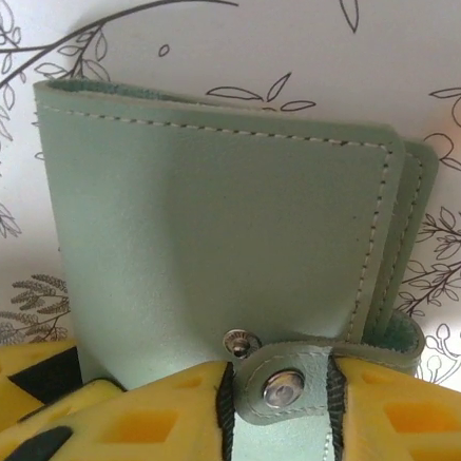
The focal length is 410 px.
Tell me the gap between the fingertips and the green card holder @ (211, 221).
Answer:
4cm
